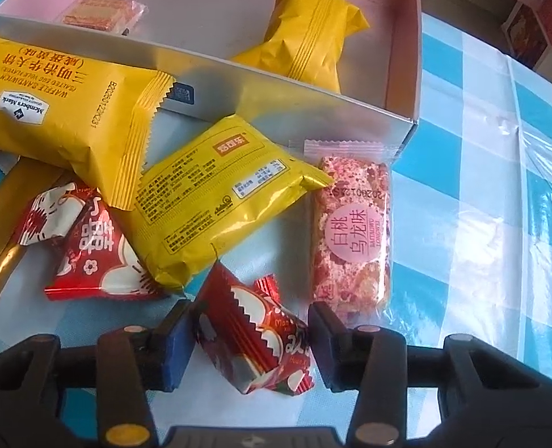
<question>With the pink bar seen at 348,225 as zero, what's the depth of the small orange biscuit pack seen at 99,12?</question>
<answer>Roughly 4.6 centimetres</answer>
<question>How far off is the pink-lined box seen at 411,26 from whoever took this picture?</question>
<answer>Roughly 24.9 centimetres</answer>
<question>What is the distance between the camera and the red candy packet seen at 248,347?</question>
<answer>Roughly 11.7 centimetres</answer>
